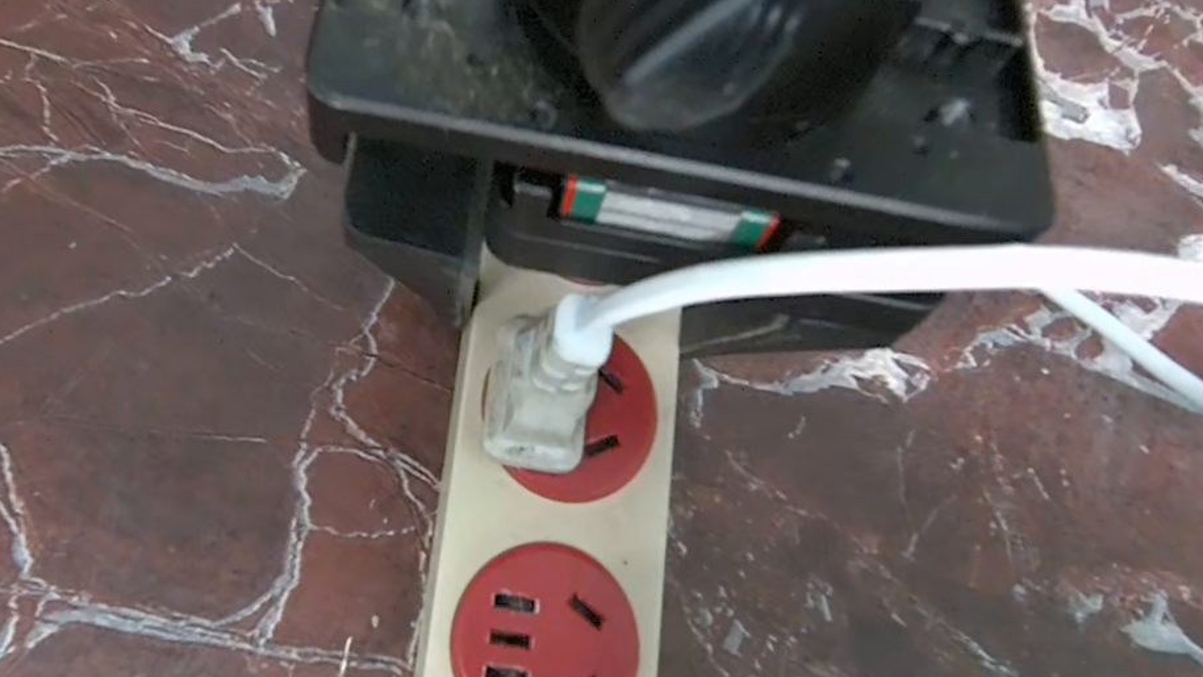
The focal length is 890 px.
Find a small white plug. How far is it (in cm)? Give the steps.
Pixel: (548, 362)
Edge pixels: (493, 367), (595, 393)
Size in the image = sqrt((595 - 493)**2 + (393 - 367)**2) = 105 px
True size ~ 2.0 cm
Distance from the camera = focal length * true size / size in the image = 890 * 2.0 / 105 = 17.0 cm
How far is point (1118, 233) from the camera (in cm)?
25.3
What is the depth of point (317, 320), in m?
0.214
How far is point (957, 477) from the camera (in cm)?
22.7
